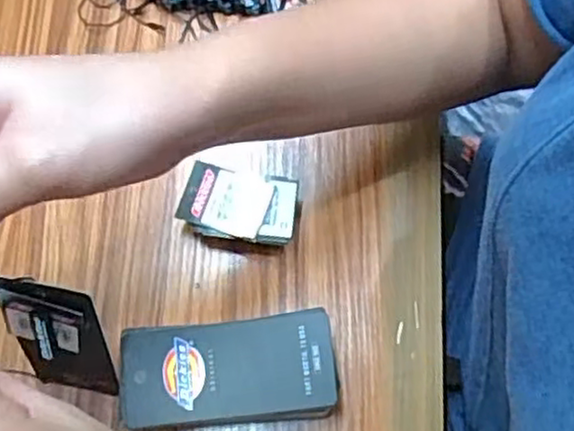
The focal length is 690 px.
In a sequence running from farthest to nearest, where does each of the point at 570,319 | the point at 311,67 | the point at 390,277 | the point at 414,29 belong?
the point at 390,277
the point at 414,29
the point at 311,67
the point at 570,319

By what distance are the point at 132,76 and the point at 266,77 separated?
0.181ft

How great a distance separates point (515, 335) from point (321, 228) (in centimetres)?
16.7

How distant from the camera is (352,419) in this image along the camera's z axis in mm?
381

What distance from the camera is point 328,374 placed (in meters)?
0.357

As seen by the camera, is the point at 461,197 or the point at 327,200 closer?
the point at 327,200

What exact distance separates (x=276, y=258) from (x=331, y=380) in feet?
0.289

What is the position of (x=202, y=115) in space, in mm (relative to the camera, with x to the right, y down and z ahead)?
(-30, -35, 249)

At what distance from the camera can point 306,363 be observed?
0.358 metres

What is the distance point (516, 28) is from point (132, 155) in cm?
22.3

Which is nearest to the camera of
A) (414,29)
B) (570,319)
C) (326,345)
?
(570,319)

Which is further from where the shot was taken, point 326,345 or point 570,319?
point 326,345

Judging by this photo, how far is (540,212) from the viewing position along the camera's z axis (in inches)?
10.35

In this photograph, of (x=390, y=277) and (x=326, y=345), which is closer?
(x=326, y=345)

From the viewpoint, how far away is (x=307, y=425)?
37.9cm

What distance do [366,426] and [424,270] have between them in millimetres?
98

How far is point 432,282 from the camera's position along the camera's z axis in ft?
1.345

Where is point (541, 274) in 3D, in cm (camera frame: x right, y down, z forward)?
(9.8, 2.3, 26.4)

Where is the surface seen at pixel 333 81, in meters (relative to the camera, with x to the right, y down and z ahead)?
(0.021, -0.058, 0.307)

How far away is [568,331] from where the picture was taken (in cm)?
25.3

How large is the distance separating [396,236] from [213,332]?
0.126m

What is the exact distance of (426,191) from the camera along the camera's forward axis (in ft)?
1.405

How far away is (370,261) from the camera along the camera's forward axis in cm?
41.3
